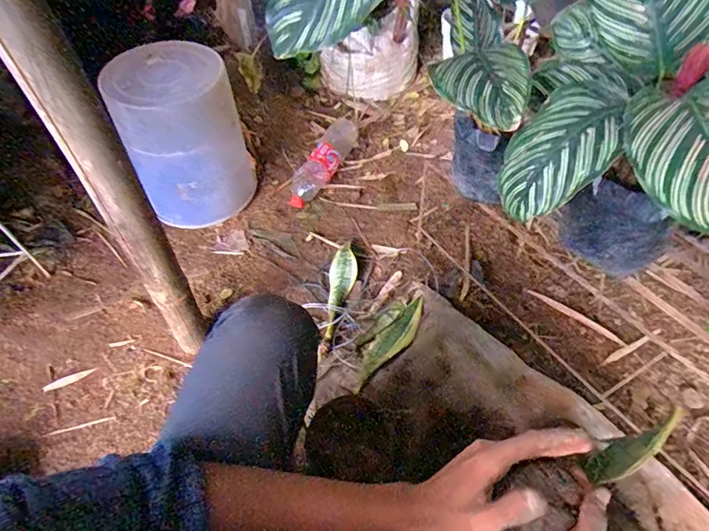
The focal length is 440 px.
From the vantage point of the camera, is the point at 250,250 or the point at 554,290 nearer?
the point at 554,290

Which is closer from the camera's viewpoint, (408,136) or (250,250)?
(250,250)

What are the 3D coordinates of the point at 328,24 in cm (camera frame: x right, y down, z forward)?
(-3.1, -29.2, 53.7)

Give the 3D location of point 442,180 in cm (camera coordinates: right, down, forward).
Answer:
(25.1, -24.4, 126.9)

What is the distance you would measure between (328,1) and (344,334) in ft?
2.03

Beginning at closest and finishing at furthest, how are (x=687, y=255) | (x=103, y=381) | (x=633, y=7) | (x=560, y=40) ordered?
(x=633, y=7) < (x=560, y=40) < (x=103, y=381) < (x=687, y=255)

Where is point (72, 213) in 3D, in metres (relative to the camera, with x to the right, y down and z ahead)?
(-0.775, -0.143, 1.222)

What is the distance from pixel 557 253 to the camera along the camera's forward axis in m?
1.05

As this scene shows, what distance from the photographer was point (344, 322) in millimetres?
960

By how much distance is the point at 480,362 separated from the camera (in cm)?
90.4

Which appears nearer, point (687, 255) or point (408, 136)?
point (687, 255)

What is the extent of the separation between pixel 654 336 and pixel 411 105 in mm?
936

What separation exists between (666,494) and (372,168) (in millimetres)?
986

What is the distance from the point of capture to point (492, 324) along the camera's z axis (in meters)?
0.96

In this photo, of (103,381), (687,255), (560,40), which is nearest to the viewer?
(560,40)

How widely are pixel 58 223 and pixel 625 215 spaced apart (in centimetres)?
133.1

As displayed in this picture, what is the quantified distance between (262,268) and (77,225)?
21.50 inches

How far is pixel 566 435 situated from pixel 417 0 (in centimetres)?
125.5

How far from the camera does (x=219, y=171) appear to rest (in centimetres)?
110.0

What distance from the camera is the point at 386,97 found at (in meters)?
1.47

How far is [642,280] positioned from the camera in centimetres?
102.0

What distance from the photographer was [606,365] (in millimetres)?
899

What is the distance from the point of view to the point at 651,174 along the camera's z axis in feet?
1.41
